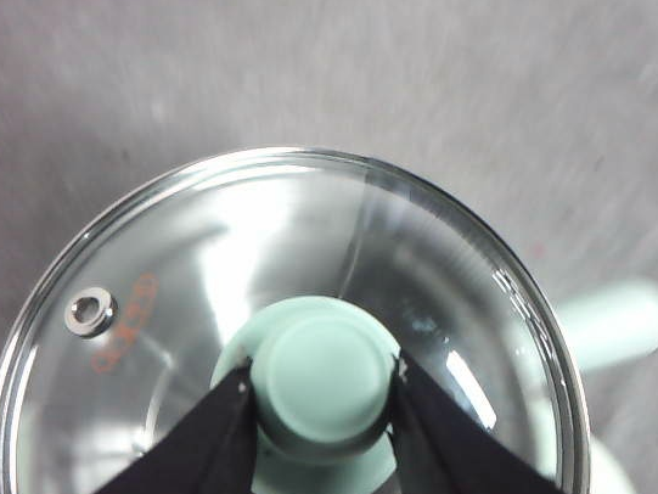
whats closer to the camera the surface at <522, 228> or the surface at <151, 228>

the surface at <151, 228>

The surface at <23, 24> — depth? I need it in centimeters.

36.2 centimetres

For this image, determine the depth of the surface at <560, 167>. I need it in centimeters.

39.2 centimetres

